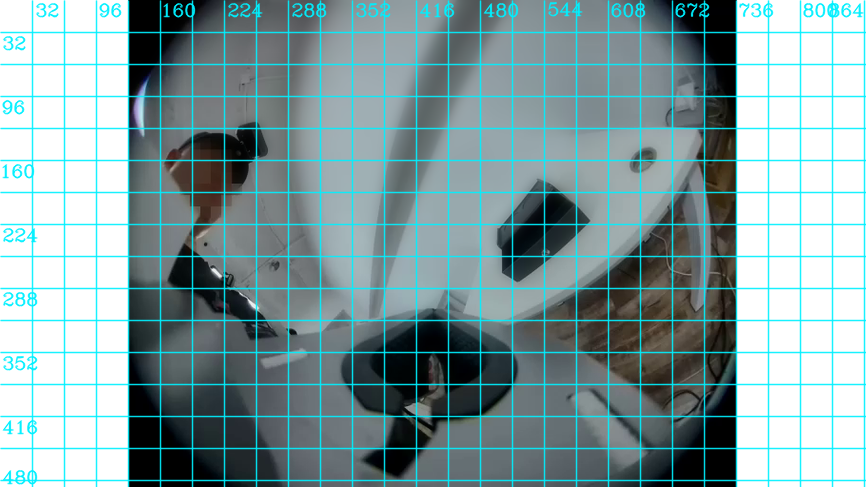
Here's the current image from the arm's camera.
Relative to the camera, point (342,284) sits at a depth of 85.2 in.
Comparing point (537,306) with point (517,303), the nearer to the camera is point (537,306).
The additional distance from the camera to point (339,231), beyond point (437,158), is 21.8 in.
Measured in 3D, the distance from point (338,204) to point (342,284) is 66.7 in.
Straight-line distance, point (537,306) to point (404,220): 37.0 in.
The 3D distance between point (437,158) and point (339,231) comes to 45.6 in.
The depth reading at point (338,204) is 42.1 in.
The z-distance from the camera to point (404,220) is 40.5 in.
